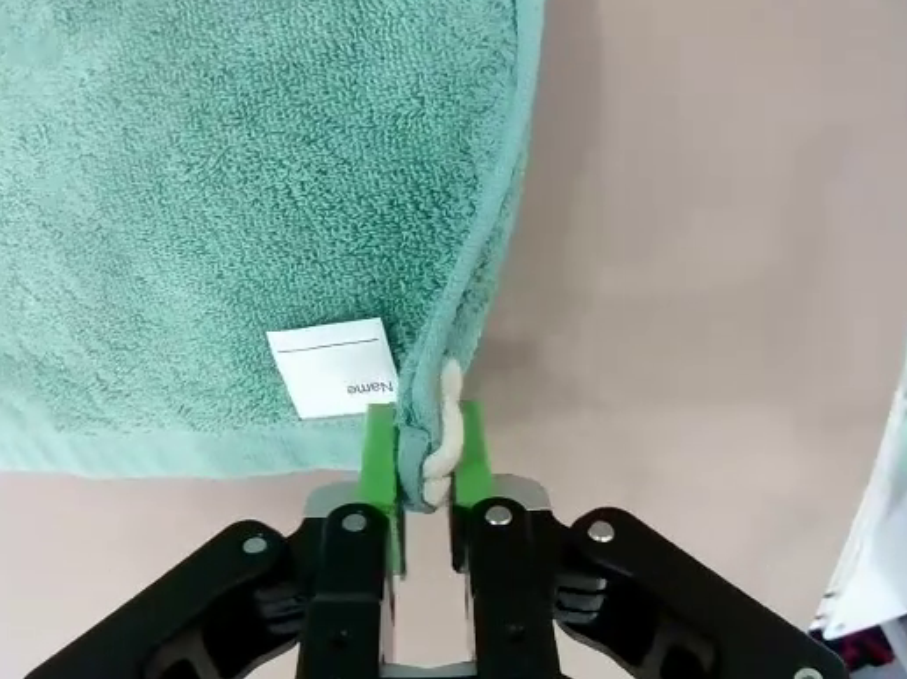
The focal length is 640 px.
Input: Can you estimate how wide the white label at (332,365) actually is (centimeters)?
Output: 2.9
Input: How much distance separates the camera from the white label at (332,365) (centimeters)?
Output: 15.5
